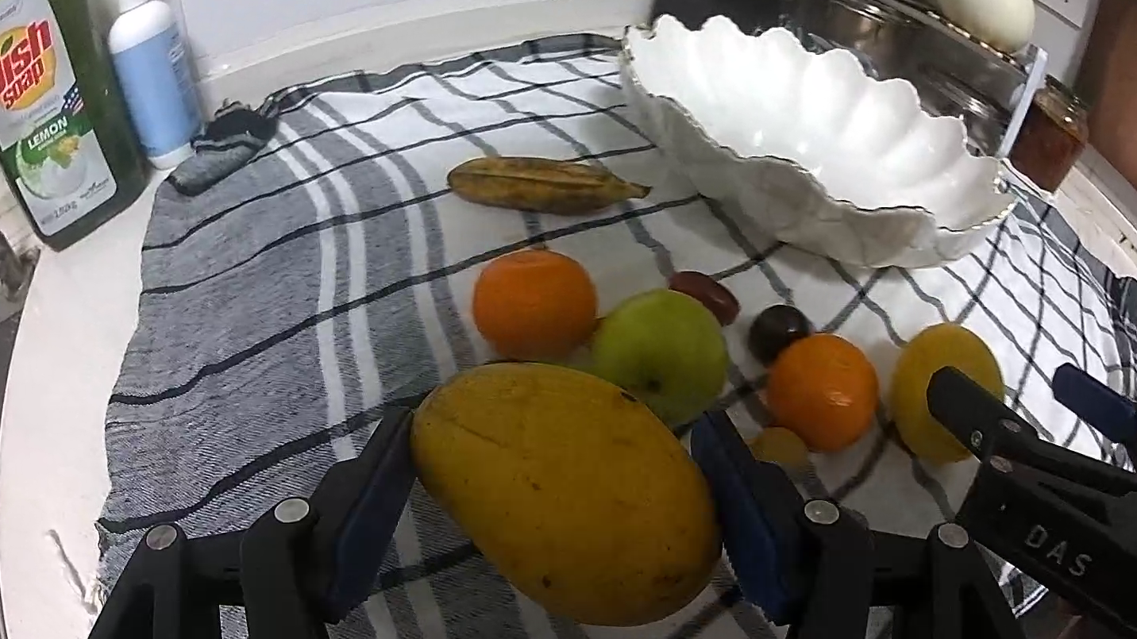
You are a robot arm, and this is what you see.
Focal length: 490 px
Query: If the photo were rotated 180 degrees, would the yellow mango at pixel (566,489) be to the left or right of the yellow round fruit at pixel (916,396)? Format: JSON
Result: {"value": "right"}
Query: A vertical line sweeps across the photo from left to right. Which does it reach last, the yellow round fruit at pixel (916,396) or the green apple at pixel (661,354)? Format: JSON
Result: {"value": "the yellow round fruit"}
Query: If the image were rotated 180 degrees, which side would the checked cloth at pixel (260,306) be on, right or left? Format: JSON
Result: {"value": "right"}
